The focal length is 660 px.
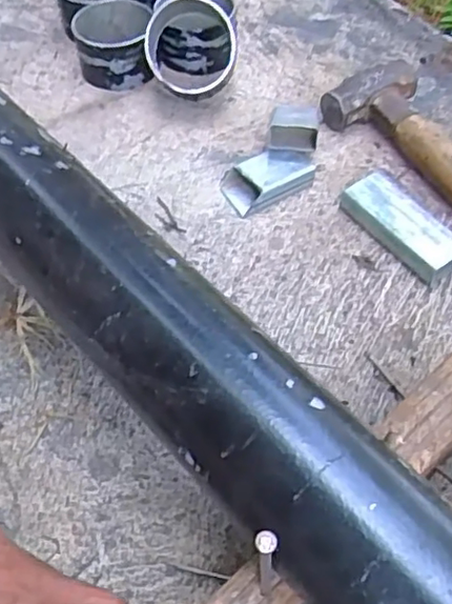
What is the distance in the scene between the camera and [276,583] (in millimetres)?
303

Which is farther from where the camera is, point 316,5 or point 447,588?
point 316,5

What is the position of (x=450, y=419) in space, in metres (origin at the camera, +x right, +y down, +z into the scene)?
(0.121, 0.063, 0.350)

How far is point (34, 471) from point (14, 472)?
0.01 meters

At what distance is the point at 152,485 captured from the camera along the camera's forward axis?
0.39m

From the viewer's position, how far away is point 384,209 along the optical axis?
49.2 cm

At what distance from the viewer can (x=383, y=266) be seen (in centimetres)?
48.4

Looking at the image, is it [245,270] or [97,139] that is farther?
[97,139]

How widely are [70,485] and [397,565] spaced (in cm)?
22.3

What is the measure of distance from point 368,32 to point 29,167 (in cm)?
40.5

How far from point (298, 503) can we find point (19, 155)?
25.1cm

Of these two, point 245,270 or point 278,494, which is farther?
point 245,270

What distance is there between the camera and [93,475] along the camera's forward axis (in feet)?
1.30

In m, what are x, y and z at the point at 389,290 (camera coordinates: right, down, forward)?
(0.117, -0.008, 0.470)

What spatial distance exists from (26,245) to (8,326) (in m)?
0.13

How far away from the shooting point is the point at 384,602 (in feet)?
0.76

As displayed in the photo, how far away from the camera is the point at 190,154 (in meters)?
0.56

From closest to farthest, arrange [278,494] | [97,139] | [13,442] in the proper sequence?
[278,494] → [13,442] → [97,139]

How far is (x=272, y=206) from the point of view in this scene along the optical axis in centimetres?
51.9

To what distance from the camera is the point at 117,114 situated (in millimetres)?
593

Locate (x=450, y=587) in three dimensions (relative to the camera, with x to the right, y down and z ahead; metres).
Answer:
(0.081, 0.103, 0.231)

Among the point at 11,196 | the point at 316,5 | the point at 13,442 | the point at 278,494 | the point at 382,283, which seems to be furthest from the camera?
the point at 316,5

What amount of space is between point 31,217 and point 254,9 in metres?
0.43
